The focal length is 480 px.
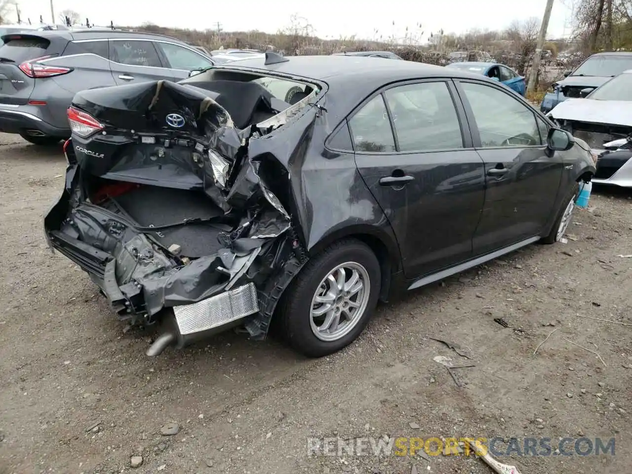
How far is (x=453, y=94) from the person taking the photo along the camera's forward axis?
11.2 ft

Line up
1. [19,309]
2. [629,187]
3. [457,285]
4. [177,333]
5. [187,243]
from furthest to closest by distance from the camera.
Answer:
[629,187] → [457,285] → [19,309] → [187,243] → [177,333]

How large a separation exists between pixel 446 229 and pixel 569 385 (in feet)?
4.00

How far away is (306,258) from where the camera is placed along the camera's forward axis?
261cm

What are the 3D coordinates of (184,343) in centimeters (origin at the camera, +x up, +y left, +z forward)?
(-53, 65, 238)

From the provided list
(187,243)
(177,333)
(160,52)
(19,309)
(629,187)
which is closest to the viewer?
(177,333)

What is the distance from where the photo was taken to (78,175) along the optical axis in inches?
127

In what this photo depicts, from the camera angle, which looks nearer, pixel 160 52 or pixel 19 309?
pixel 19 309

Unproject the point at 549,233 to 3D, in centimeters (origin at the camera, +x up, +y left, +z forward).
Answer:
(3, -226, 468)

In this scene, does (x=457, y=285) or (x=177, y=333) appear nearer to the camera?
(x=177, y=333)

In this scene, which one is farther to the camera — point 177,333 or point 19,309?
point 19,309

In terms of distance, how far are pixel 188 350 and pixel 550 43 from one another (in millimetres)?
31616

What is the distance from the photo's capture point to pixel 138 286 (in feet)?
7.98

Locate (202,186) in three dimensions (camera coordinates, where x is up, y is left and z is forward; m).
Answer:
(0.30, 0.68, 2.86)

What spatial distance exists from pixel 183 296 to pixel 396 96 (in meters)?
1.83

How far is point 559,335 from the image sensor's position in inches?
135

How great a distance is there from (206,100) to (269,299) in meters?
1.16

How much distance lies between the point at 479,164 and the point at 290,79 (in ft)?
4.77

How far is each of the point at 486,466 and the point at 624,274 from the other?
9.79 ft

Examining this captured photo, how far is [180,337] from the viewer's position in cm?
236

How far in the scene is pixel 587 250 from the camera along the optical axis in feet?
16.1

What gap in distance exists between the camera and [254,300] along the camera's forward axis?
8.42 feet

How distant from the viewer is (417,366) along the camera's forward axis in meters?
3.02
